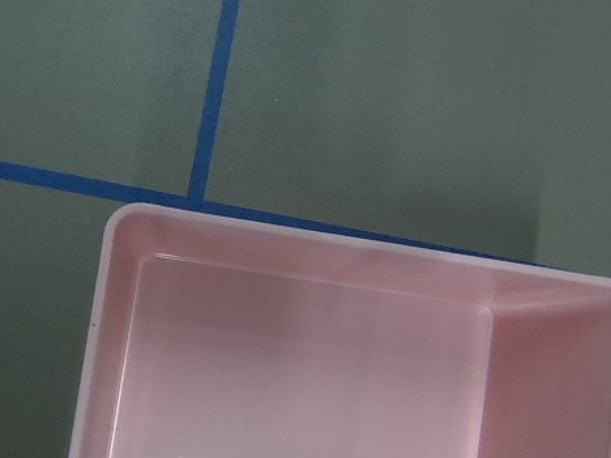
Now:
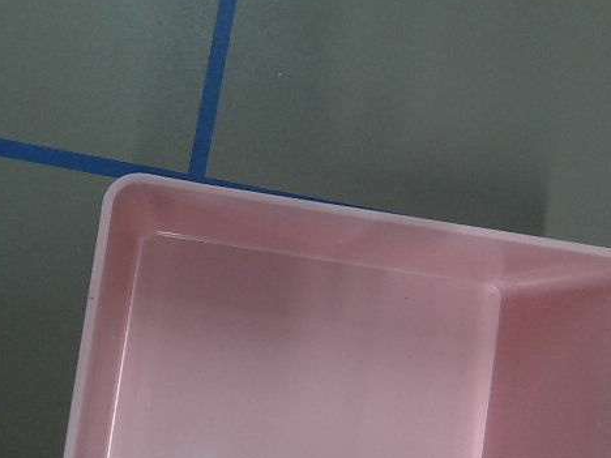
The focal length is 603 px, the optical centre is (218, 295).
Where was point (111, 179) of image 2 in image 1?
[112, 203]
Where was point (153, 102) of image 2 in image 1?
[153, 127]
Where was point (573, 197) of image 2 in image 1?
[563, 220]
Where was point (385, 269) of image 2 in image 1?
[380, 290]
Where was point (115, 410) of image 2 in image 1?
[115, 429]
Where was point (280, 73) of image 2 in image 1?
[276, 99]
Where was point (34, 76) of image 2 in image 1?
[37, 101]
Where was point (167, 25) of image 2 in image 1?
[167, 52]
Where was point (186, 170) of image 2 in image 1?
[185, 193]
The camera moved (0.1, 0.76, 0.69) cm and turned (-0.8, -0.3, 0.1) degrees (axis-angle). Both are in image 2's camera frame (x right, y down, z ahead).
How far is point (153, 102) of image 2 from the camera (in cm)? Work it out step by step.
Same point in image 1: (153, 127)
Lens distortion: small
Without the rotation = (153, 127) rotated by (0.8, 0.3, -0.1) degrees = (156, 118)
Disparity in y = 118 − 102 = 16 px
Pixels from centre = 118 − 295 = -177 px
Depth = (focal length × move down − pixels from centre × move ahead) / disparity = (603 × 0.76 − (-177) × 0.69) / 16 = (458.28 − (-122.13)) / 16 = 580.41 / 16 = 36.3 cm
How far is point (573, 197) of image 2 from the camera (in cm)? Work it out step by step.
Same point in image 1: (563, 220)
Lens distortion: small
Without the rotation = (563, 220) rotated by (0.8, 0.3, -0.1) degrees = (568, 211)
Disparity in y = 211 − 197 = 14 px
Pixels from centre = 211 − 295 = -84 px
Depth = (focal length × move down − pixels from centre × move ahead) / disparity = (603 × 0.76 − (-84) × 0.69) / 14 = (458.28 − (-57.96)) / 14 = 516.24 / 14 = 36.9 cm
